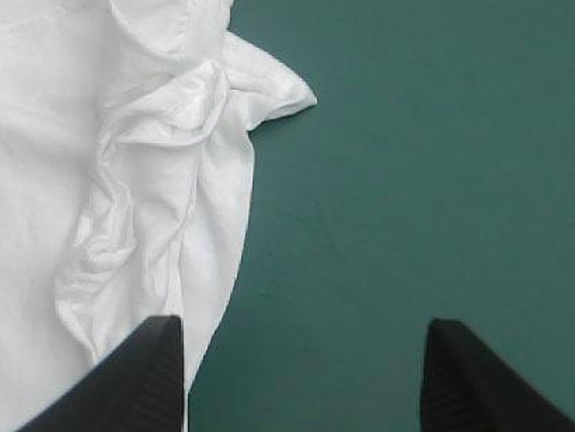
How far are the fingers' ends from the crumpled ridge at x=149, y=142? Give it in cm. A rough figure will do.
22 centimetres.
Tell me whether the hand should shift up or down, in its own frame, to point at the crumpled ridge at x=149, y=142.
Down.
